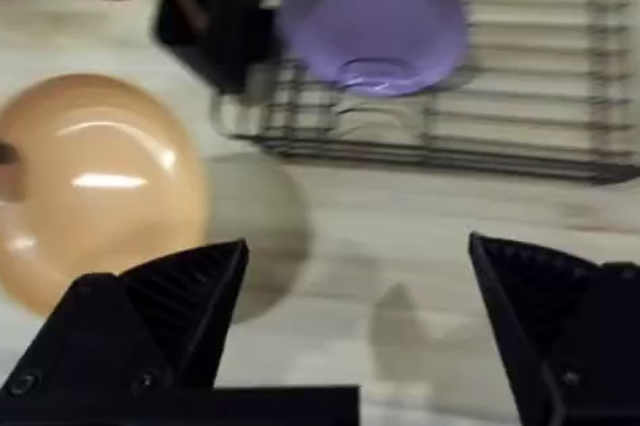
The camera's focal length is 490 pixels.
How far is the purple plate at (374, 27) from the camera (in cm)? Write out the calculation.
Actual span ≈ 17.3 cm
Opposite edges: (282, 31), (466, 31)
Span in the image = 466 - 282 = 184 px
Depth = focal length * actual span / span in the image = 490 * 17.3 / 184 = 46.1 cm
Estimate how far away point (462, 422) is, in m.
0.44
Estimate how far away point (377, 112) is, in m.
0.53
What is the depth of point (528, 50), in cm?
52.5
